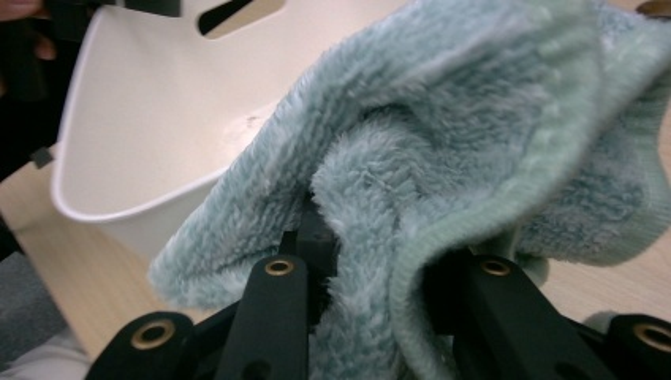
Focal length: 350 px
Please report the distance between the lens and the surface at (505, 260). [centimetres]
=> 7.2 centimetres
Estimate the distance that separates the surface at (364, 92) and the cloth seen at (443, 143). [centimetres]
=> 1.9 centimetres
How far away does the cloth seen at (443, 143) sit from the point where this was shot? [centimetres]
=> 7.0 centimetres
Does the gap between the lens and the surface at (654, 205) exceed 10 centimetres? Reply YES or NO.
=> NO
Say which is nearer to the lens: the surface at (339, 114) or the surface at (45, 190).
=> The surface at (339, 114)
